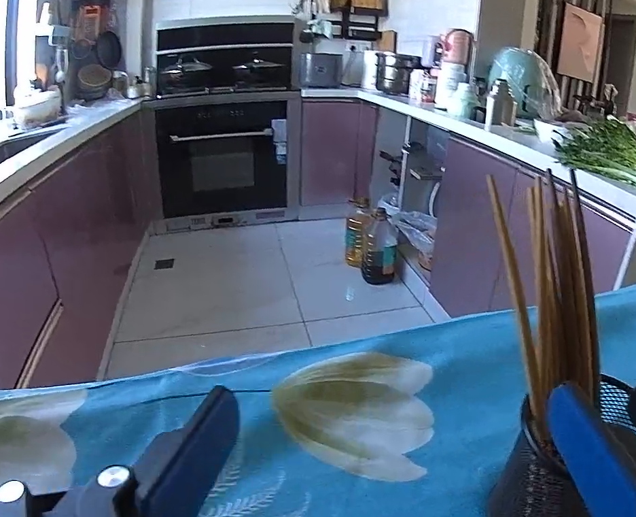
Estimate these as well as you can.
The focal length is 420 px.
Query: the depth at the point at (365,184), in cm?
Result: 253.2
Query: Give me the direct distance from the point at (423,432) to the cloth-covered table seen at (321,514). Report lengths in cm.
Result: 10.5
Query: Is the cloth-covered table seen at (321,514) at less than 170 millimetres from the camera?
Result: No
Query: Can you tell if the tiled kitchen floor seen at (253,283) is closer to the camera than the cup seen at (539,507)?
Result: No
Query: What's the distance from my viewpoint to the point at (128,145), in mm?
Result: 2019
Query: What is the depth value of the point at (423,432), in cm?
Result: 29.4
